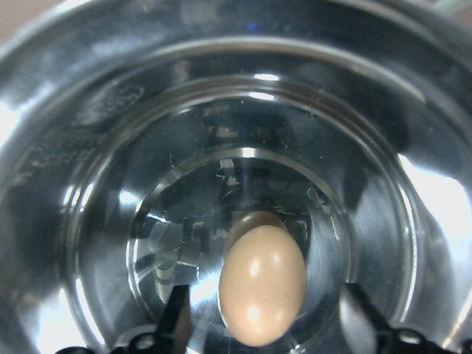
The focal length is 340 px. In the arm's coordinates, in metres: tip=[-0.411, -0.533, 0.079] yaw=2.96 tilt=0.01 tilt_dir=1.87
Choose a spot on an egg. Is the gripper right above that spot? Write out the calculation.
Egg: at (262, 279)
Going straight down, the gripper lands at: (264, 300)
Error right in the image: about -0.001 m
Error up in the image: about 0.012 m
Image right, in the arm's axes = (cos(yaw), sin(yaw)) = (cos(2.96), sin(2.96)) = (-0.984, 0.181)
Image up, in the arm's axes = (-sin(yaw), cos(yaw)) = (-0.181, -0.984)
Move = error right * image right + error up * image up = -0.001 * (-0.984, 0.181) + 0.012 * (-0.181, -0.984) = (-0.001, -0.012) m
Goal = tip + move = (-0.411, -0.533) + (-0.001, -0.012) = (-0.412, -0.545) m
Distance to move = sqrt((-0.001)^2 + (-0.012)^2) = 0.012 m
Lined up (within 0.02 m)? 0.012 < 0.02, so yes
